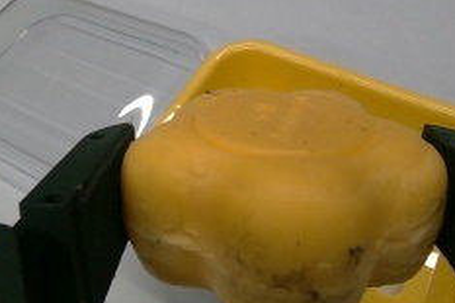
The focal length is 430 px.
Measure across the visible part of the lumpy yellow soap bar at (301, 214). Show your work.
True span ≈ 5.6 cm
Edge pixels: (147, 135), (412, 272)
Apparent span = sqrt((412 - 147)^2 + (272 - 135)^2) = 298 px
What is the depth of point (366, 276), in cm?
7.0
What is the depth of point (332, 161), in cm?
7.1
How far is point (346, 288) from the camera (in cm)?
6.7
